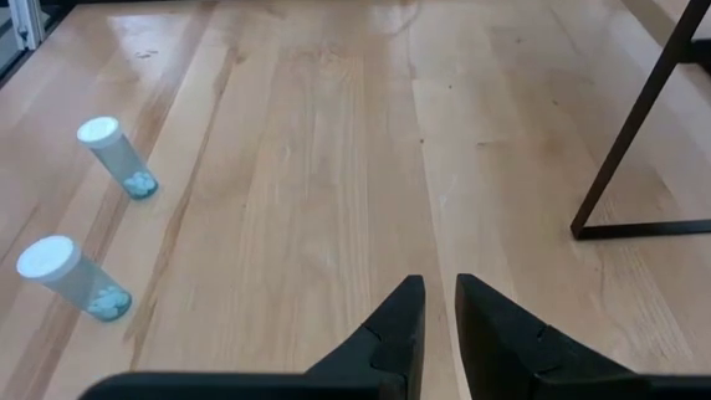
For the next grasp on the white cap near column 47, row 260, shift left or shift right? left
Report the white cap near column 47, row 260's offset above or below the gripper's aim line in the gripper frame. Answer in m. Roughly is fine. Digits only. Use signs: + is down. 0.04
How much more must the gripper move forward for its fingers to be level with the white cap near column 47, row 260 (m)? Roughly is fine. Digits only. 0.09
